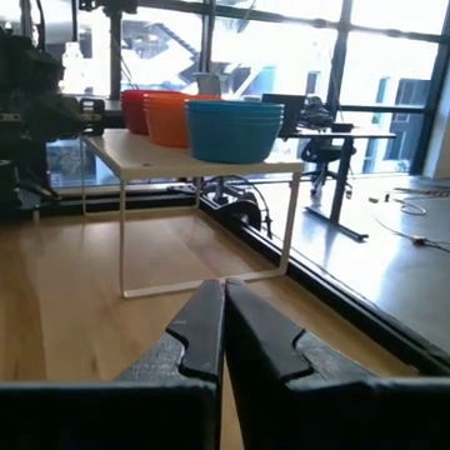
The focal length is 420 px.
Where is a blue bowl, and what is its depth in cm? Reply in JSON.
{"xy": [228, 143], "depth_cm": 47.2}
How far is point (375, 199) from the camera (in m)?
3.836
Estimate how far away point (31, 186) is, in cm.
74.0
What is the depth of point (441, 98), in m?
4.252
